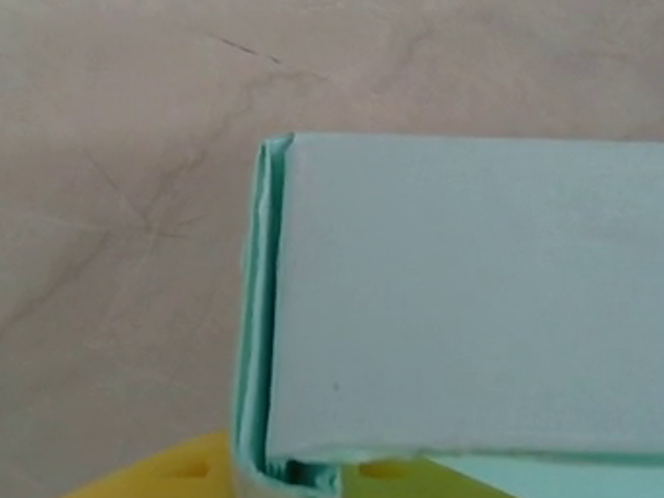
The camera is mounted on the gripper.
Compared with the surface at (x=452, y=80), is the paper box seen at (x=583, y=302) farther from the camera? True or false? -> false
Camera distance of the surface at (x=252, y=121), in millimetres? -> about 203mm
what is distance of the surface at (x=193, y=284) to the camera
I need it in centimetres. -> about 17.3cm
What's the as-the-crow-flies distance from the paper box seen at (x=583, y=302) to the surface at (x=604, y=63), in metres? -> about 0.235m
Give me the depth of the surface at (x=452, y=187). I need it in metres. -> about 0.070m
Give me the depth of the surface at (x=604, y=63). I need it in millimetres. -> about 271mm
